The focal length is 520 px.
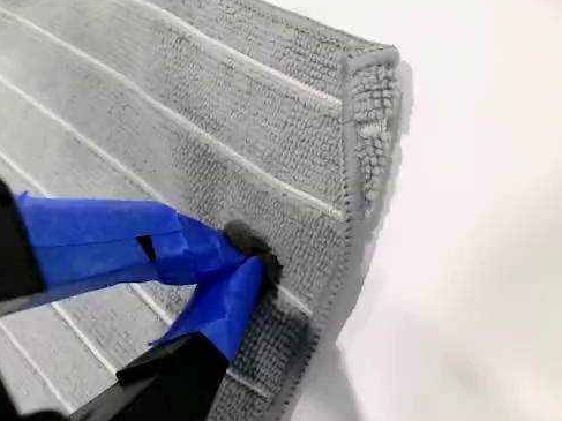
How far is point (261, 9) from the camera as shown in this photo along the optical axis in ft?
0.477

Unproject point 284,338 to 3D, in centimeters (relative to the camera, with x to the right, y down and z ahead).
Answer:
(0.1, 3.3, 13.4)

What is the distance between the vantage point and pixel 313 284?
0.128 metres

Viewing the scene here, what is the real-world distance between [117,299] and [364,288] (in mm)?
86

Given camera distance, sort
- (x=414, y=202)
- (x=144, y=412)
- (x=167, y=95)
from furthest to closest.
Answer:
(x=167, y=95) > (x=414, y=202) > (x=144, y=412)

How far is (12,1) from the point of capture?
0.746 ft

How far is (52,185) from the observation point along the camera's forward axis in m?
0.192

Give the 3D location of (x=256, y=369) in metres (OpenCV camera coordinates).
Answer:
(-0.006, 0.042, 0.138)

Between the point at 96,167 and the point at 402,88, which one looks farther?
the point at 96,167

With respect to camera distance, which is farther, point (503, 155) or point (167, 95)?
point (167, 95)

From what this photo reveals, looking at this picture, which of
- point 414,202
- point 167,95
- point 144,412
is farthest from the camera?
point 167,95

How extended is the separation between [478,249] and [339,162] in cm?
3.7

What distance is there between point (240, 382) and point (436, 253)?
0.065m

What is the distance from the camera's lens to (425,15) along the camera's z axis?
0.391 ft

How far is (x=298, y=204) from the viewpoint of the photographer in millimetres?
129

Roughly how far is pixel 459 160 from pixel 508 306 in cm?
3.1

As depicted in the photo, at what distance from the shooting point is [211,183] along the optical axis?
14.8 centimetres

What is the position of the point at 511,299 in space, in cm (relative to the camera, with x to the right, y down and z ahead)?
(4.5, 1.7, 10.0)

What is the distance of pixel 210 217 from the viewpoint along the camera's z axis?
148 mm

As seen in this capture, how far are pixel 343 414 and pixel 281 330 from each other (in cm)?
2.6

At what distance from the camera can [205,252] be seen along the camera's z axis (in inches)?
4.58

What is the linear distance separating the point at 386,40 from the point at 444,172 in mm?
37
